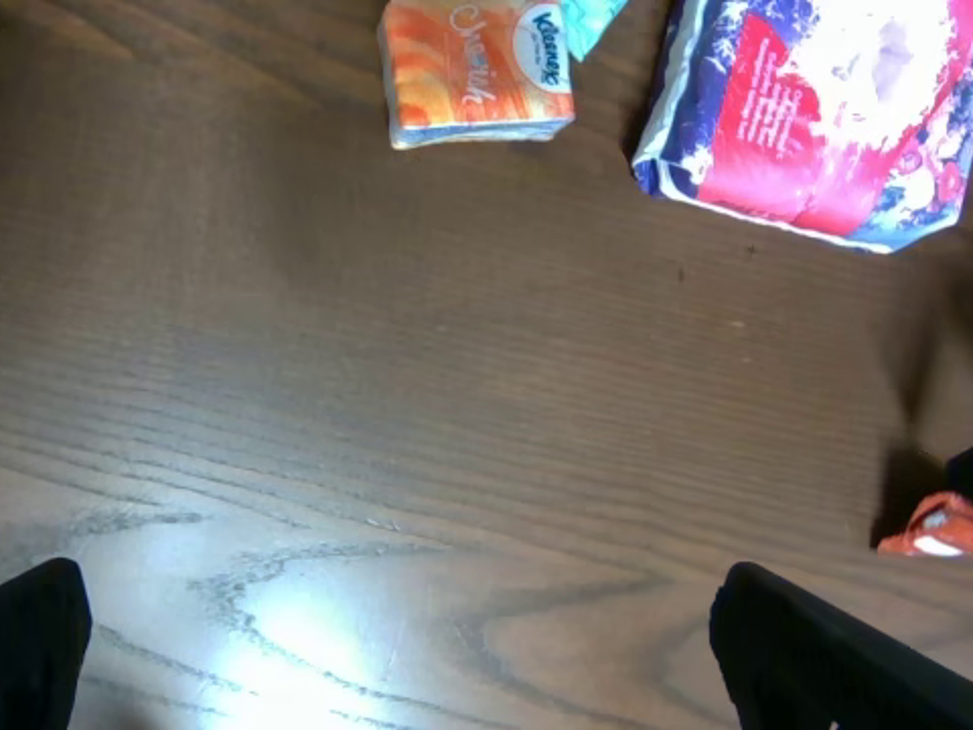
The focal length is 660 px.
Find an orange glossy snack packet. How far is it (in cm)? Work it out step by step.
Position in the image: (475, 53)
Edge pixels: (383, 75), (568, 64)
Size in the image = sqrt((568 - 383)^2 + (75 - 64)^2) = 185 px
Actual size ≈ 7.3 cm
Depth = focal length * actual size / size in the image = 660 * 7.3 / 185 = 26.0 cm
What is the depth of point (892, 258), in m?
0.321
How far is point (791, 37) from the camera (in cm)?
24.4
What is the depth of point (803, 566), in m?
0.332
